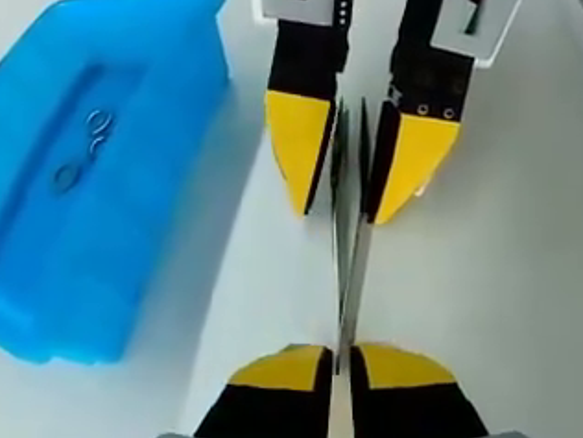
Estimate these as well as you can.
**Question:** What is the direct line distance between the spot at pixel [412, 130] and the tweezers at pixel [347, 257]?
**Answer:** ~5.4 cm

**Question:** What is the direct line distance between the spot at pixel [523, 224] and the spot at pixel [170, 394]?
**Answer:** ~15.1 cm

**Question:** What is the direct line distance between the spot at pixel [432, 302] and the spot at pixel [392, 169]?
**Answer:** ~5.1 cm

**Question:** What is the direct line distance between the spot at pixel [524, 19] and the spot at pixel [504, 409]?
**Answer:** ~23.2 cm

